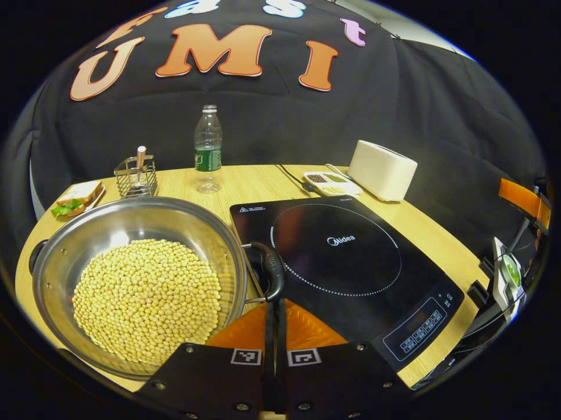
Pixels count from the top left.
Where along the depth axis is the spot at x=280, y=88, counting from the camera in inches?
Answer:
22.0 inches
Where along the depth axis is the spot at x=131, y=282, counting from the camera in inches?
Answer:
5.8 inches
Where along the depth axis is the spot at x=283, y=348, counting from the camera in inches?
Answer:
2.7 inches
Where along the depth axis is the spot at x=113, y=193, counting from the camera in inches?
Answer:
13.8 inches
Where along the depth axis is the spot at x=281, y=304, counting from the camera in inches?
Answer:
4.7 inches
Where along the depth axis is the spot at x=419, y=185, counting from the camera in inches?
Answer:
38.8 inches
Please tell me the depth of the spot at x=402, y=203 as seen from the camera. (in inches)
Answer:
21.1 inches
